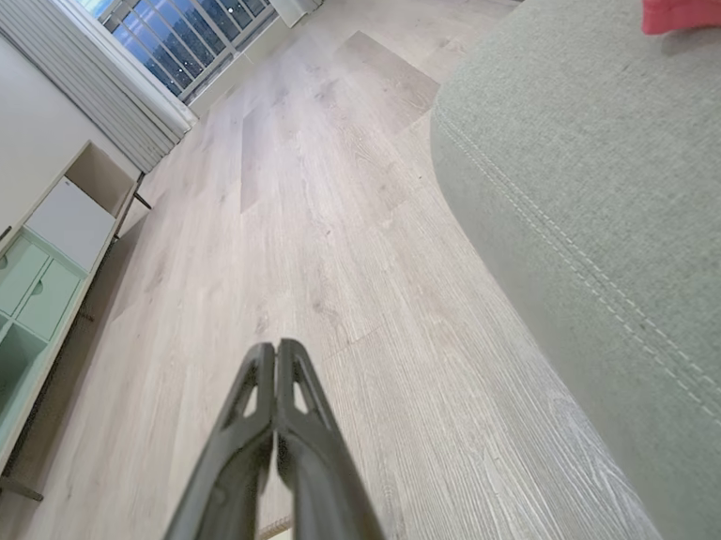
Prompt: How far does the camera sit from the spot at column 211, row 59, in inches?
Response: Maybe 137.0 inches.

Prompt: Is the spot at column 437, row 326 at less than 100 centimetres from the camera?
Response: Yes.

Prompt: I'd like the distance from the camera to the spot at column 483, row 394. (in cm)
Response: 64.1 centimetres or so.

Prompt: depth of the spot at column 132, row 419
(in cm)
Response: Maybe 114.2 centimetres.

